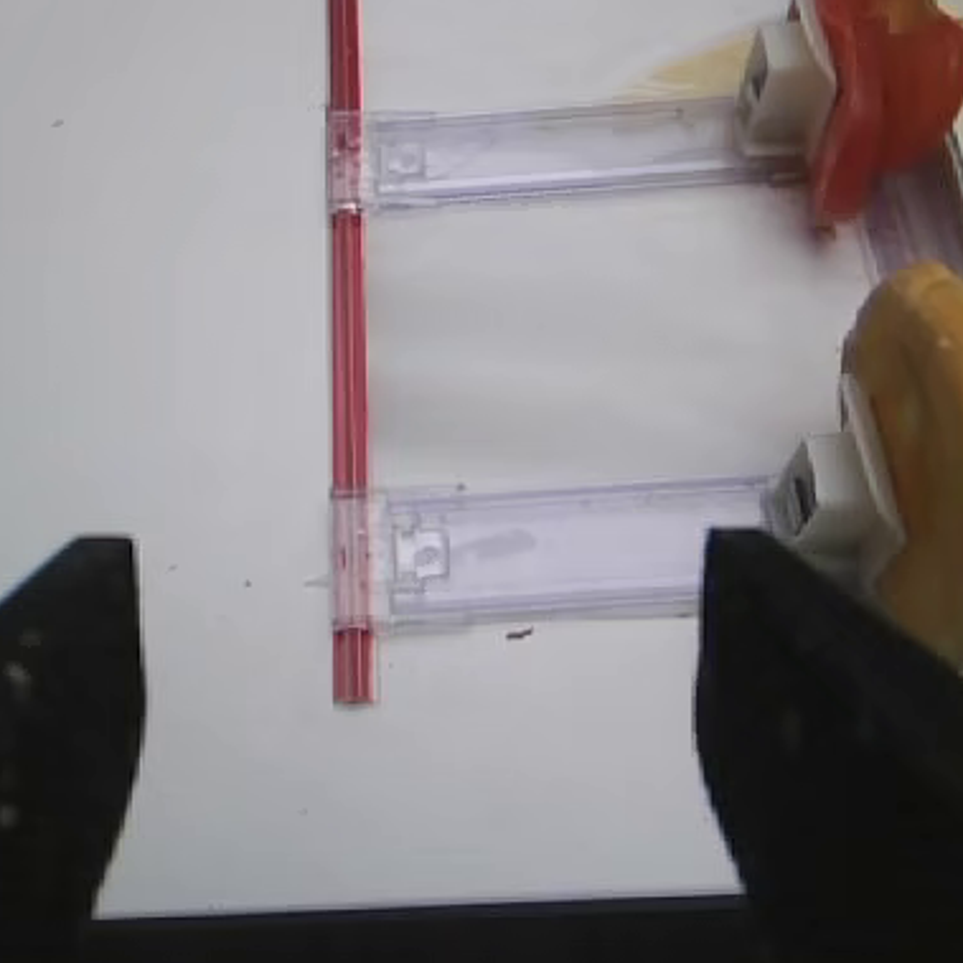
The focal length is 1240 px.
Relative to my fingertips, how far to the side is the tray stand tomato slices seen at (880, 52)?
0.139 meters right
In the wrist camera's image, what's the vertical gap between the tray stand tomato slices seen at (880, 52) and the gripper's pointing direction?
0.013 meters up
